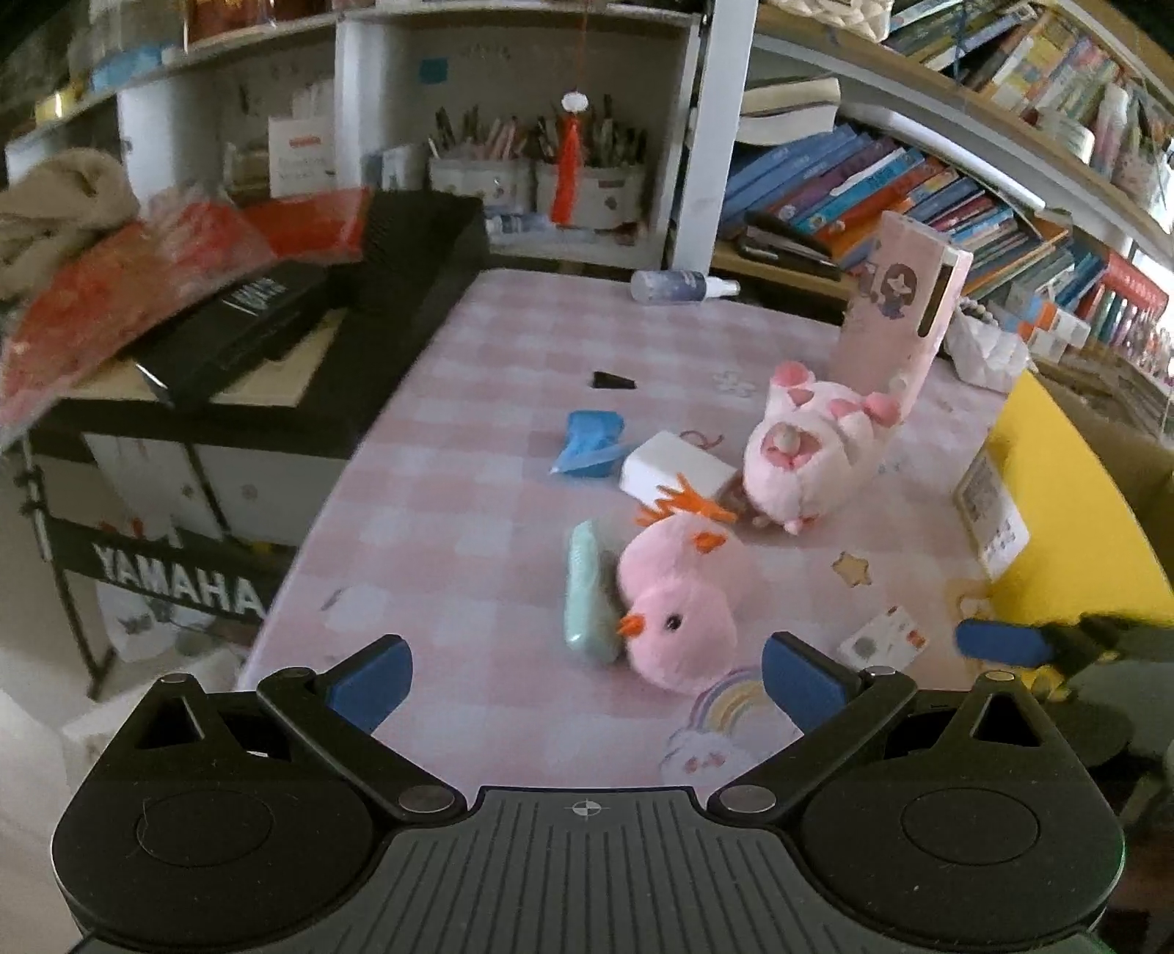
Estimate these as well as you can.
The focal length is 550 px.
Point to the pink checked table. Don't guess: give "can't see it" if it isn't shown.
column 469, row 456

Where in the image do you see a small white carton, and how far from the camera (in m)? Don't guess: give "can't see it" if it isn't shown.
column 880, row 638, 0.24 m

